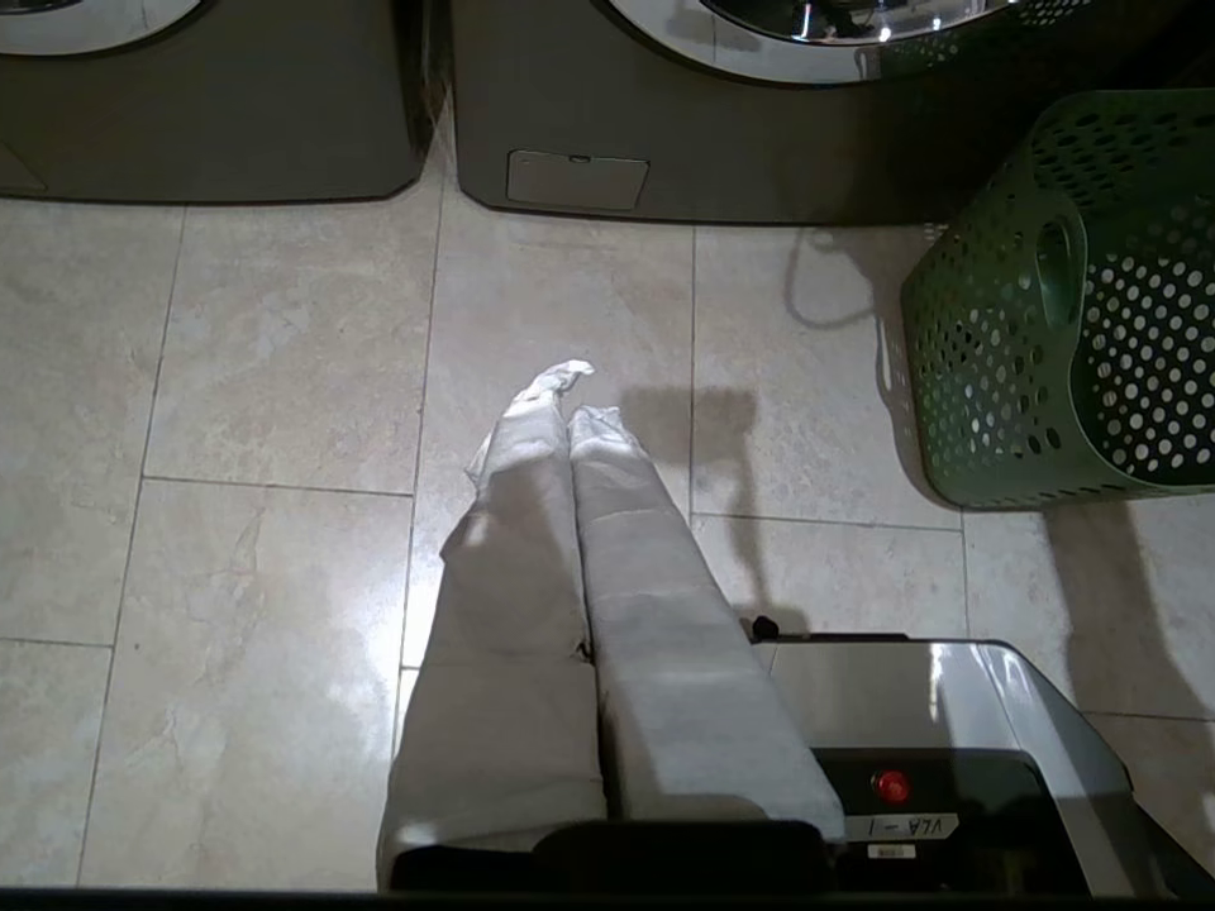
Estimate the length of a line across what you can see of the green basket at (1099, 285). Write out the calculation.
Physical span ≈ 39.5 cm
Endpoints: (1099, 92), (1099, 495)
Span in pixels = 495 - 92 = 403 px
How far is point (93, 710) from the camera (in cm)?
97.3
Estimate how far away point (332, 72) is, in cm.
85.3
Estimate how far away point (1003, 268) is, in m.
0.818
